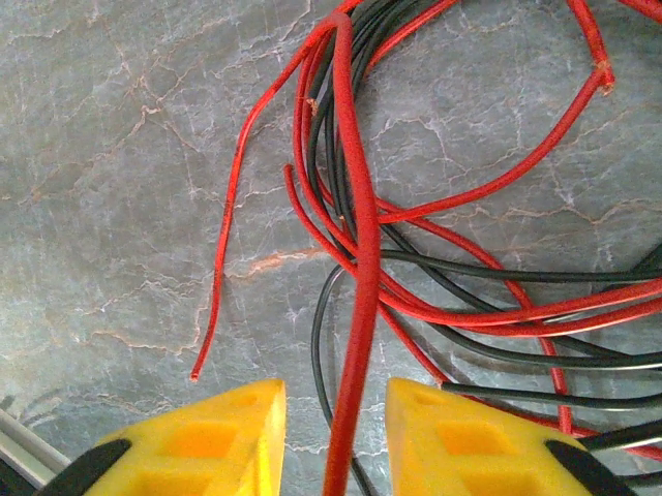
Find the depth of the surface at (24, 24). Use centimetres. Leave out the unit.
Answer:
25.4
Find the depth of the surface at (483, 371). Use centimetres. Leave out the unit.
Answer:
13.7
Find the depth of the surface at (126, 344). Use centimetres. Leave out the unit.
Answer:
23.5
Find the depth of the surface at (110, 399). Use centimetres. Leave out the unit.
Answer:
25.0
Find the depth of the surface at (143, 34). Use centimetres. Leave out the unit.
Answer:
20.2
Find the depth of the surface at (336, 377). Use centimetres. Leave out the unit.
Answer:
16.6
